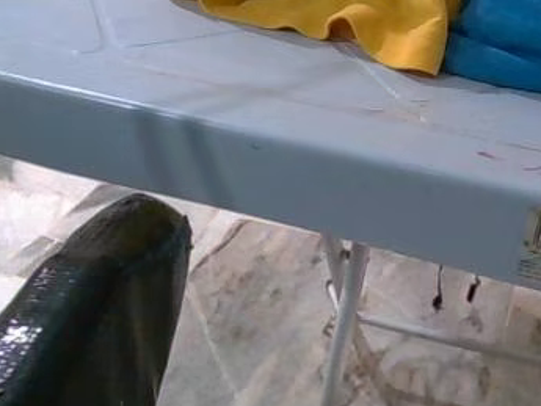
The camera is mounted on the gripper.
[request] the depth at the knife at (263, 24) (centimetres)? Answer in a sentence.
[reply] I can't tell, because I don't see any knife.
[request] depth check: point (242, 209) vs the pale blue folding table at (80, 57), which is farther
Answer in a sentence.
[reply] Of point (242, 209) and the pale blue folding table at (80, 57), the one farther from the camera is the pale blue folding table at (80, 57).
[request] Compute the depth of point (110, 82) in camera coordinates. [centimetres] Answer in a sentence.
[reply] Point (110, 82) lies at roughly 27.0 cm from the camera.
